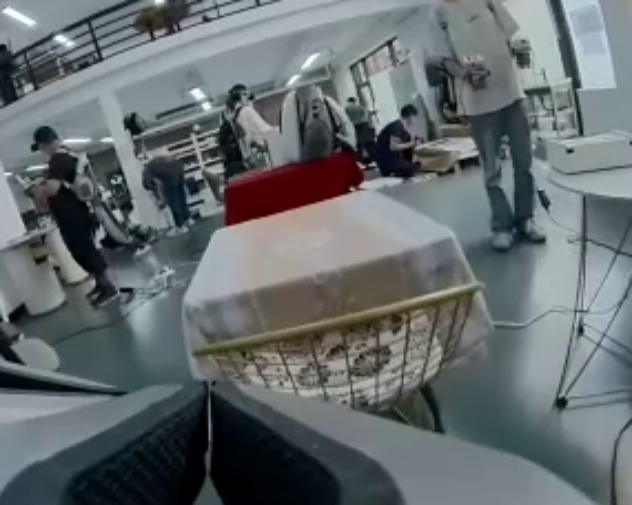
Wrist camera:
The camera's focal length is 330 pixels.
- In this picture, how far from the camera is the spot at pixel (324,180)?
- Close to 1.78 meters.
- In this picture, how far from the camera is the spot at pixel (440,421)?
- Close to 1.01 meters.
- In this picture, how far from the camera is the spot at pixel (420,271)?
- Close to 0.75 meters.
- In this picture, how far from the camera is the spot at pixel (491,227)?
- Close to 2.33 meters.
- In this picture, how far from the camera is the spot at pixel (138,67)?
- Close to 3.82 meters.
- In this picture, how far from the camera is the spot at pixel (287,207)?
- Close to 1.78 meters.
